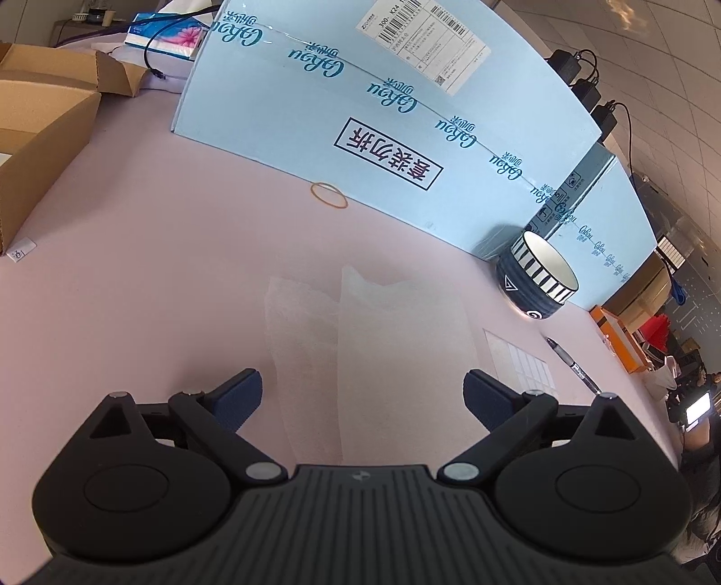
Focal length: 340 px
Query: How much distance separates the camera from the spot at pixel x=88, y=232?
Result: 6.1 inches.
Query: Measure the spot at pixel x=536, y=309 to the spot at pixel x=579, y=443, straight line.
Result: Looks like 15.4 inches.
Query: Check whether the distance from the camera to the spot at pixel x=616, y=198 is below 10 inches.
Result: no
